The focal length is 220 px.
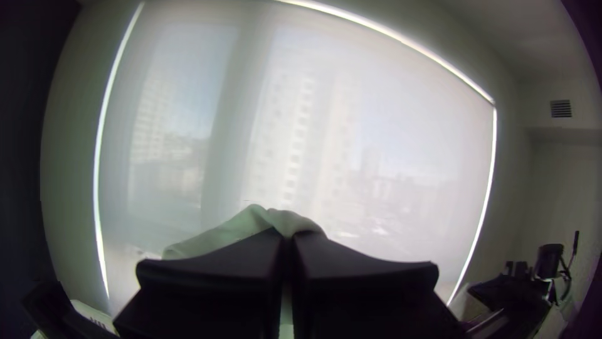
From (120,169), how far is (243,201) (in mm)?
499

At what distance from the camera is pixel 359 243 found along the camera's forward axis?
30.03 inches

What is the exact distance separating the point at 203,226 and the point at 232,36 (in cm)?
67.3

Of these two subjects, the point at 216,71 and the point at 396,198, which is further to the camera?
the point at 396,198

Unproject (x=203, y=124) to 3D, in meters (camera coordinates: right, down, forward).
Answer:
(-0.271, -0.162, 0.663)

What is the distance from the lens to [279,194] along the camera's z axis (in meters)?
0.714

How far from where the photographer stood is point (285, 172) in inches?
27.90

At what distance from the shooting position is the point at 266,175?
703 mm

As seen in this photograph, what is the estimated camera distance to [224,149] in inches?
26.75

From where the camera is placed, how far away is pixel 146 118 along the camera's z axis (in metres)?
0.635

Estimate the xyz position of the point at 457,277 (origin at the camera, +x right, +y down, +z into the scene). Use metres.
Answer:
(1.011, 0.609, 0.861)

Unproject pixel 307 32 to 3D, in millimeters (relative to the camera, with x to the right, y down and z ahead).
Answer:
(79, -508, 660)

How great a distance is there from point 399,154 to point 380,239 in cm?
34.1

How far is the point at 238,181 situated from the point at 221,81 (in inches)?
13.33

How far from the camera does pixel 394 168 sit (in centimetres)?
74.5

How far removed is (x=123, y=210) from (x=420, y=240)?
1.243 meters

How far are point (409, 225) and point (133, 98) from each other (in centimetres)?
119.5

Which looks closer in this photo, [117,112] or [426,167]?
[117,112]

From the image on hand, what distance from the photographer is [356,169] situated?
73.0cm

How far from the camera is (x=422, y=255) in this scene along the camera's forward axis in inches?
31.79
